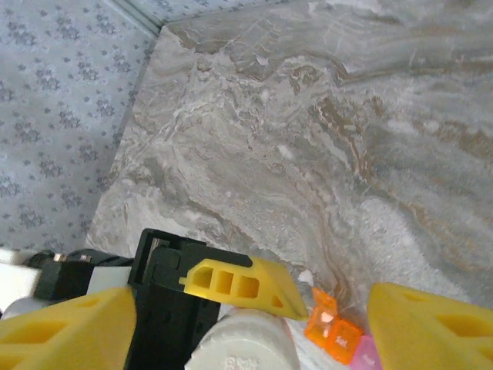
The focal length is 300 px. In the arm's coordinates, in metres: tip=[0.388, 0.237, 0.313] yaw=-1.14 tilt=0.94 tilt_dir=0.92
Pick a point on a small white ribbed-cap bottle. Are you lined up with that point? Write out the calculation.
Small white ribbed-cap bottle: pixel (250, 339)
Where the gripper would land if lowered vertically: (396, 294)
Error right in the image ≈ -0.006 m
Error up in the image ≈ -0.013 m
Image right, in the arm's axes = (cos(yaw), sin(yaw)) = (cos(-1.14), sin(-1.14)) = (0.418, -0.909)
Image up, in the arm's axes = (-sin(yaw), cos(yaw)) = (0.909, 0.418)
Move = error right × image right + error up × image up = -0.006 × (0.418, -0.909) + (-0.013) × (0.909, 0.418) = (-0.014, 0.000) m
New position = tip + move = (0.388, 0.237) + (-0.014, 0.000) = (0.374, 0.237) m
Distance to move = √((-0.014)² + 0.000²) = 0.014 m
Lined up (within 0.02 m)? 0.014 < 0.02, so yes
